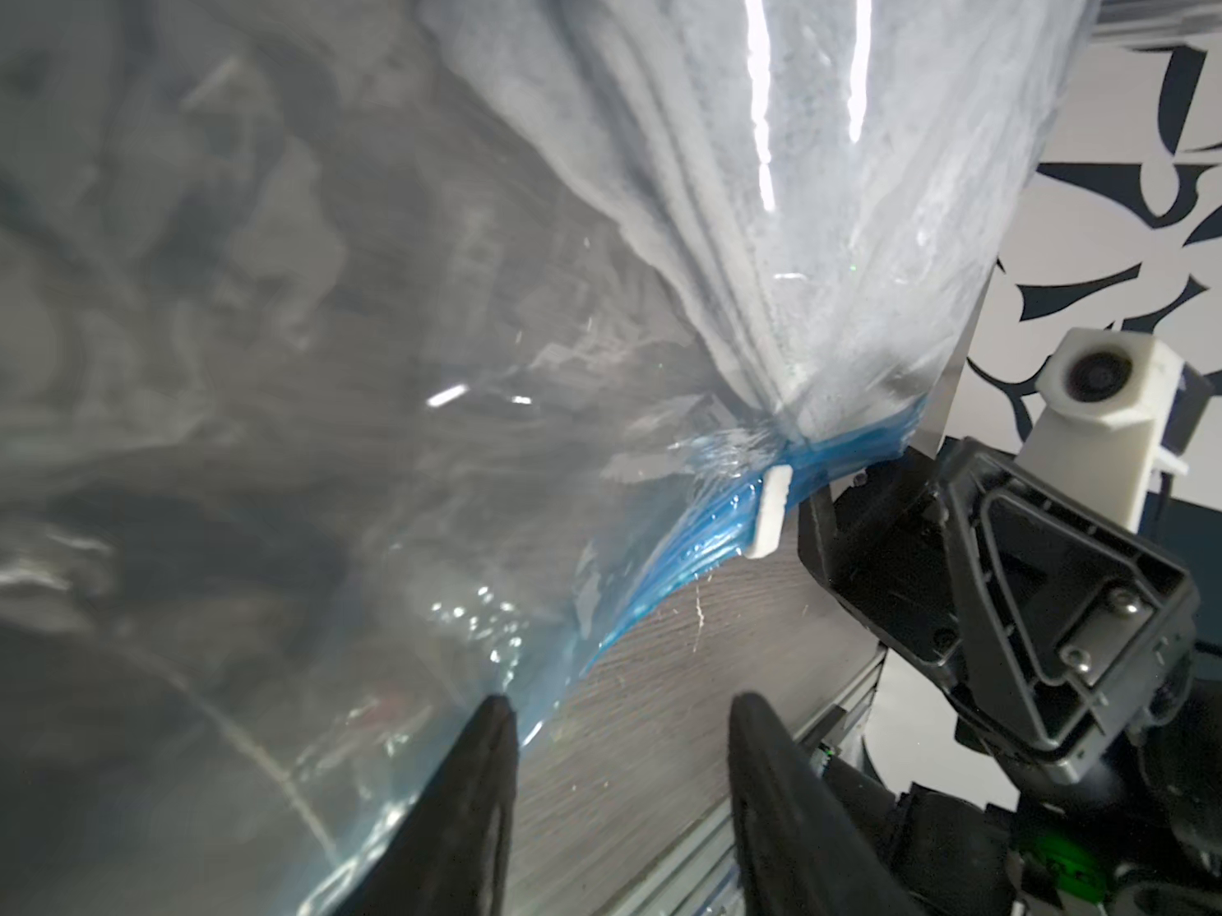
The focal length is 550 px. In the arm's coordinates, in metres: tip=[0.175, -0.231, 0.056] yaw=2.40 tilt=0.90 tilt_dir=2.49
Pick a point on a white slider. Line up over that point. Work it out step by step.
White slider: at (769, 512)
Spot straight below the gripper: (462, 619)
Error right in the picture ≈ 0.101 m
Error up in the picture ≈ -0.015 m, ignoring height (the point only appears above the landing spot because of the viewpoint)
Picture right, in the arm's axes = (cos(yaw), sin(yaw)) = (cos(2.40), sin(2.40)) = (-0.737, 0.675)
Picture up, in the arm's axes = (-sin(yaw), cos(yaw)) = (-0.675, -0.737)
Move = error right * picture right + error up * picture up = 0.101 * (-0.737, 0.675) + (-0.015) * (-0.675, -0.737) = (-0.064, 0.079) m
Target = tip + move = (0.175, -0.231) + (-0.064, 0.079) = (0.111, -0.152) m
Length of the move = sqrt((-0.064)^2 + 0.079^2) = 0.102 m
Lined up already (within 0.02 m)? 0.102 >= 0.02, so no
